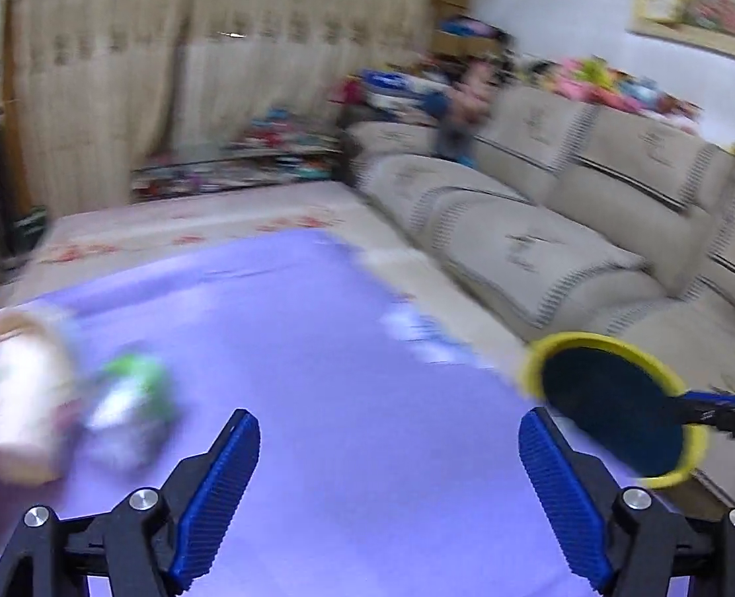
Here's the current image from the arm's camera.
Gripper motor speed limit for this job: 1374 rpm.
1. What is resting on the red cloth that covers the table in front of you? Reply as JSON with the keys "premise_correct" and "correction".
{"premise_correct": false, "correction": "The cloth covering the table is purple-blue, not red."}
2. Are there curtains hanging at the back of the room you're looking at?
Yes, light beige curtains hang at the back of the room.
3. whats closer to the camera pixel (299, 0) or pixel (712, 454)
pixel (712, 454)
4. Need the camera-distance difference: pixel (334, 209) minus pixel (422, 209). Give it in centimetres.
42 centimeters
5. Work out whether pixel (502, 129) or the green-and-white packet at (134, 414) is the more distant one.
pixel (502, 129)
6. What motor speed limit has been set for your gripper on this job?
The gripper motor speed limit is 1374 rpm.
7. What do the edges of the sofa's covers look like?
They have a dark trim with a row of small stripe-like marks along it.
